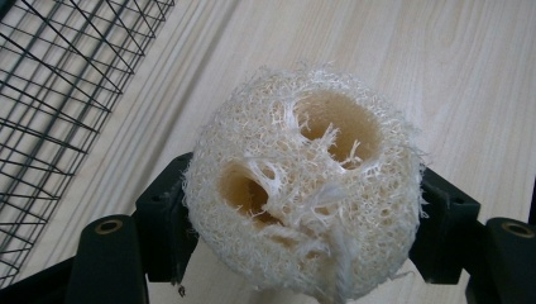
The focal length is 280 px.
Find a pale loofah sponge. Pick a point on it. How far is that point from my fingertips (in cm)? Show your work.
Where the fingertips would meet: at (291, 170), depth ~ 11.4 cm
Pale loofah sponge: at (302, 191), depth ~ 6.6 cm
Ahead = object depth - fingertip depth = 6.6 - 11.4 = -4.8 cm
Right of the fingertips ~ -0.1 cm
Down from the fingertips ~ 0.2 cm
Total distance = sqrt(ahead**2 + right**2 + down**2) = sqrt((-4.8)**2 + (-0.1)**2 + 0.2**2) = 4.8 cm
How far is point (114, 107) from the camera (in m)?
0.160
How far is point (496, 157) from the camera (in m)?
0.163
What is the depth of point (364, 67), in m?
0.172
